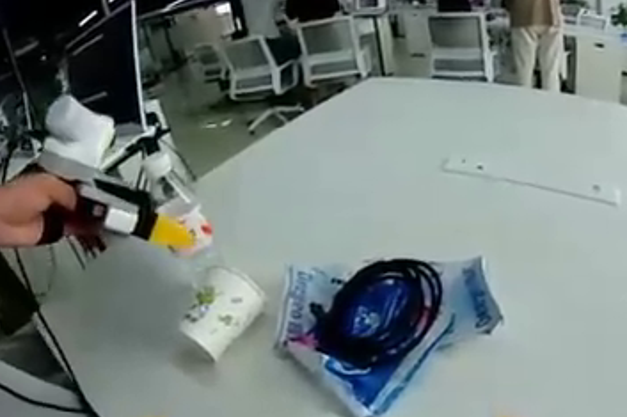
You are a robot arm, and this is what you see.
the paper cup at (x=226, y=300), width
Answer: About 2.3 inches.
